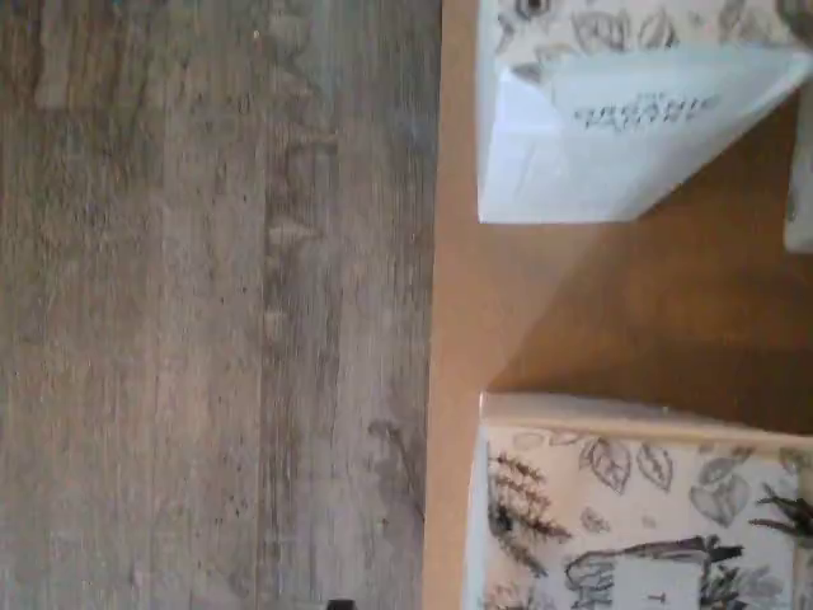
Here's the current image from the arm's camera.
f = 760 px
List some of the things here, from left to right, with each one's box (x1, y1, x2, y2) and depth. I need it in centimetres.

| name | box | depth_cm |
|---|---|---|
| white floral box | [462, 394, 813, 610] | 13.8 |
| white floral box | [478, 0, 813, 224] | 16.2 |

